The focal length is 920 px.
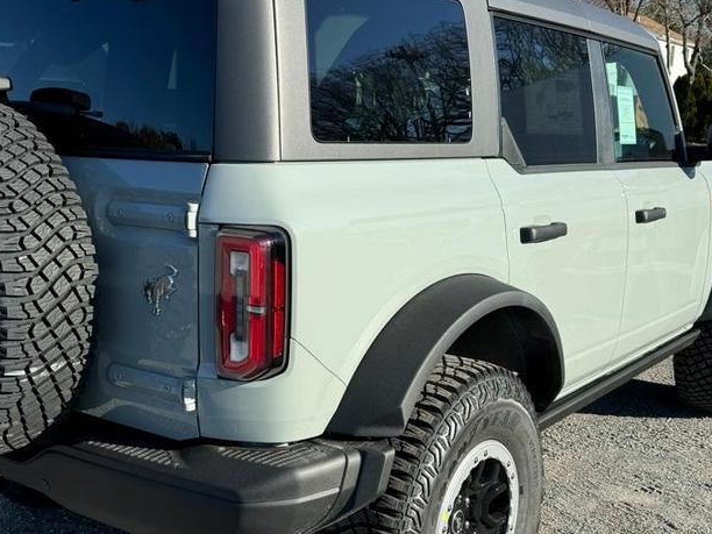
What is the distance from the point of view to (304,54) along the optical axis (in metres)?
2.27

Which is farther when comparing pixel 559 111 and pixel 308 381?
pixel 559 111

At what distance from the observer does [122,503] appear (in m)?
2.17

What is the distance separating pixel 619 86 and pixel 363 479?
228 cm

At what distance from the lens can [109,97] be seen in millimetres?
2392

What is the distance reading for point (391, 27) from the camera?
2583 mm

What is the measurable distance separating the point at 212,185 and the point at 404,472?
0.87 metres

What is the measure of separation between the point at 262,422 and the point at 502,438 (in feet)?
2.81

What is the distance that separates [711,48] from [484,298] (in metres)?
48.9

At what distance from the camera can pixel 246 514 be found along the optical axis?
2.02m

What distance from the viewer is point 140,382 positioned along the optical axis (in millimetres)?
2234

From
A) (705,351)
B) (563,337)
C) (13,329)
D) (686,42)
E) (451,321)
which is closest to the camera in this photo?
(13,329)

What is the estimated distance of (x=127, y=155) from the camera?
2.30 meters

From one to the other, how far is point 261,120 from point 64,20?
784 mm

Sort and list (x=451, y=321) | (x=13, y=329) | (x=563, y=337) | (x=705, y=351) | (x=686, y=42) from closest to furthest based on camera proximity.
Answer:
1. (x=13, y=329)
2. (x=451, y=321)
3. (x=563, y=337)
4. (x=705, y=351)
5. (x=686, y=42)

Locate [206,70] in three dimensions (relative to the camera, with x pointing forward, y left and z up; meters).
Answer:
(2.20, 0.36, 0.47)

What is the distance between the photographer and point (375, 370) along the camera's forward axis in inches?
90.4

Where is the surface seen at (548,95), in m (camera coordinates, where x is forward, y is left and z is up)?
(3.30, -0.66, 0.59)

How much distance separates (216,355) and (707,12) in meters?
45.6

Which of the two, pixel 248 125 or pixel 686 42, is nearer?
pixel 248 125

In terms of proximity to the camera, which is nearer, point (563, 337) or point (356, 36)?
point (356, 36)

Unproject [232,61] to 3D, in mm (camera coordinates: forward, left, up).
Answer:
(2166, 291, 481)

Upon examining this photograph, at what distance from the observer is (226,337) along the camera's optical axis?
2107 mm
